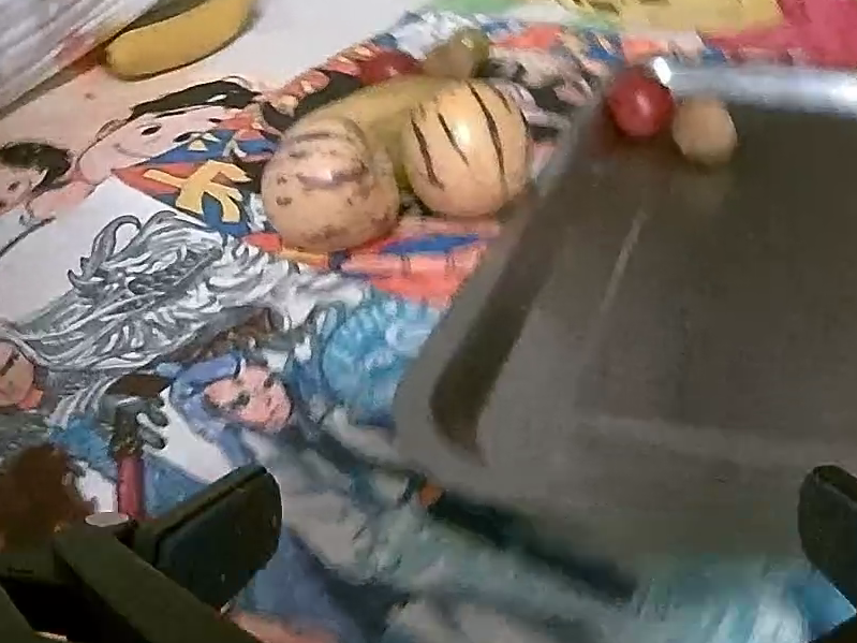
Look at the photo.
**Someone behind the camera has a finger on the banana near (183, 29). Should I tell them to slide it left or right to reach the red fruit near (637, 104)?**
right

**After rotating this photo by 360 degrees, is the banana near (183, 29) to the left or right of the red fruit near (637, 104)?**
left

